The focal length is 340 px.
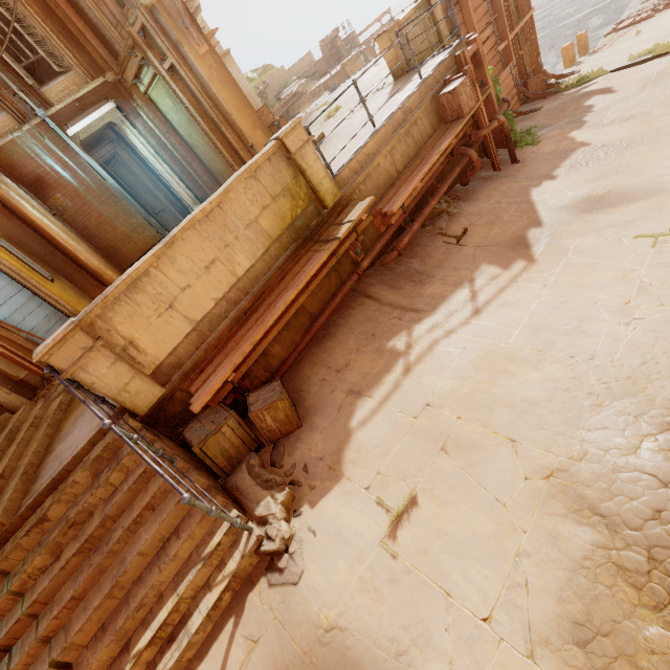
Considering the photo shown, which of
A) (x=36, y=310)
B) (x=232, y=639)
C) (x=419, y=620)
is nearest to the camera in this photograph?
(x=419, y=620)

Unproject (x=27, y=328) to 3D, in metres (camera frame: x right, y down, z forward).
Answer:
(-7.99, -0.18, 8.71)

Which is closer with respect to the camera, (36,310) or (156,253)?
(156,253)

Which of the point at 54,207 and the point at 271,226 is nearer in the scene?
the point at 271,226

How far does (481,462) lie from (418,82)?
841 cm

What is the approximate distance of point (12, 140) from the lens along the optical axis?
8789 millimetres

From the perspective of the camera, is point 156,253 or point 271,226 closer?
point 156,253

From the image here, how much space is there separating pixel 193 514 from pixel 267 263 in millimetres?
3915

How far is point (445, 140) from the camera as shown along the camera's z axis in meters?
7.41

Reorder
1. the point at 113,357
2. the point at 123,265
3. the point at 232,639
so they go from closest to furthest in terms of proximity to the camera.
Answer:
the point at 232,639 → the point at 113,357 → the point at 123,265

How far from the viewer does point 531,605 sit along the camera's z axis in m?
2.70

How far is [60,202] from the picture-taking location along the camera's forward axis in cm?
954

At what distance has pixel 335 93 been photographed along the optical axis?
18.3m

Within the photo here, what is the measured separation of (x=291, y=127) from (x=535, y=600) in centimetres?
681

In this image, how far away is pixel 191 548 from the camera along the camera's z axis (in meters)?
3.87

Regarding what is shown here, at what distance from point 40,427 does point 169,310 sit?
3.37m

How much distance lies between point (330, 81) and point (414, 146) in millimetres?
20930

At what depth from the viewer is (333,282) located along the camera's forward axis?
265 inches

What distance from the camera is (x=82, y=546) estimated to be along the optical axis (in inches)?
155

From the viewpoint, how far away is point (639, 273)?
188 inches

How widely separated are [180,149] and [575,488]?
43.2 feet

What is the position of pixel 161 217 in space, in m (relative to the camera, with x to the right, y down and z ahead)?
(-7.45, -5.07, 14.41)

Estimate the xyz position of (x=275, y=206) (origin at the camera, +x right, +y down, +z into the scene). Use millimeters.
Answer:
(-1032, -2237, 5844)
